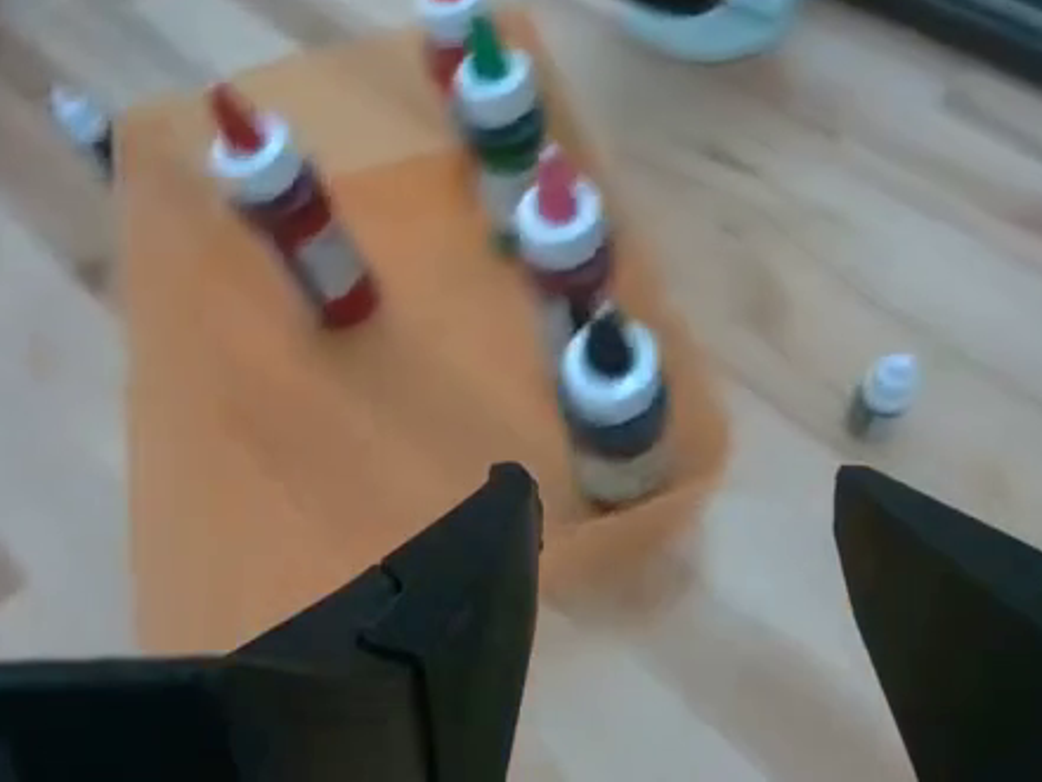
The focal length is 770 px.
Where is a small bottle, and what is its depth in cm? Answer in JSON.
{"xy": [270, 180], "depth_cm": 27.3}
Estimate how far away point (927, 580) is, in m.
0.08
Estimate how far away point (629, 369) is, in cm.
22.0
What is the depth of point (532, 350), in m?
0.34
